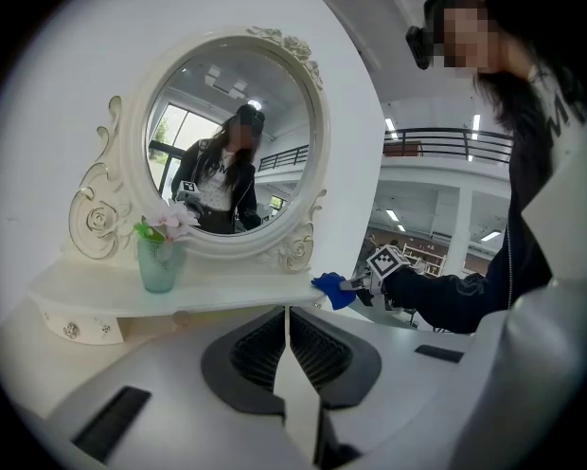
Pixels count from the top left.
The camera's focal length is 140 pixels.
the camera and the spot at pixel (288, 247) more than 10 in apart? yes
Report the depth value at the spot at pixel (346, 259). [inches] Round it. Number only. 31
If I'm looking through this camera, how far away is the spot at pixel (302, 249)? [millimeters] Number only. 481
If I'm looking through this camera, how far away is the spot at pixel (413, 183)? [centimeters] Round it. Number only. 208
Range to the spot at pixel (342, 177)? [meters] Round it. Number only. 0.55
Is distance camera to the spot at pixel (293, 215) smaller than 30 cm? no
